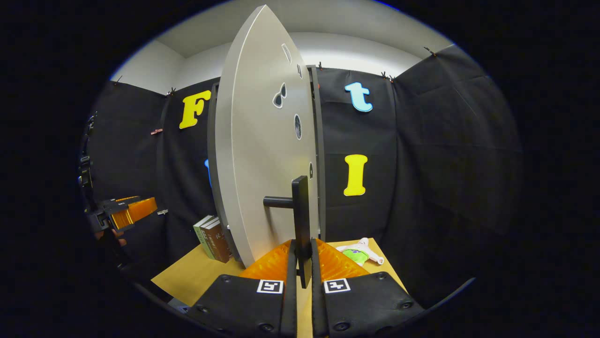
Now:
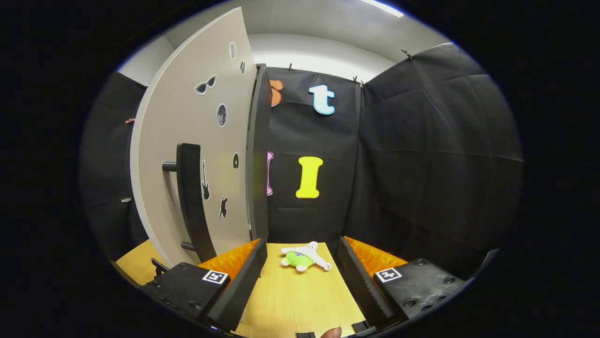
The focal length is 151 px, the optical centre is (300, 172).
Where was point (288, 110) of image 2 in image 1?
[329, 109]
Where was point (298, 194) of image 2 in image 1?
[346, 192]
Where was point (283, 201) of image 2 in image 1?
[333, 200]
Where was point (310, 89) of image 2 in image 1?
[346, 87]
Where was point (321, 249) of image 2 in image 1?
[371, 244]
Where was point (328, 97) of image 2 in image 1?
[364, 94]
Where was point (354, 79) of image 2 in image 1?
[383, 74]
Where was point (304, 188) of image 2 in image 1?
[351, 185]
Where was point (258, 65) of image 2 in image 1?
[308, 67]
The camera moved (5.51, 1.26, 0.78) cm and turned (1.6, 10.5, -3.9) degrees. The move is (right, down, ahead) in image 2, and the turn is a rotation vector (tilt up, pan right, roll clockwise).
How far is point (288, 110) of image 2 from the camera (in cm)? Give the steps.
In image 1: (329, 109)
Lens distortion: too large to triangulate
Depth ≈ 39.4 cm
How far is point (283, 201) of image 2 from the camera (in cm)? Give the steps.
In image 1: (333, 200)
Lens distortion: small
With the camera's turn undone = (333, 200) rotated by (-1.6, -10.5, 3.9) degrees = (303, 205)
Shift in x = 303 - 283 = 20 px
Pixels from centre = 303 - 300 = 3 px
Depth = (focal length × move right - pixels from centre × move ahead) / shift = (151 × 5.51 - 3 × 0.78) / 20 = (832.01 - 2.34) / 20 = 829.67 / 20 = 41.5 cm
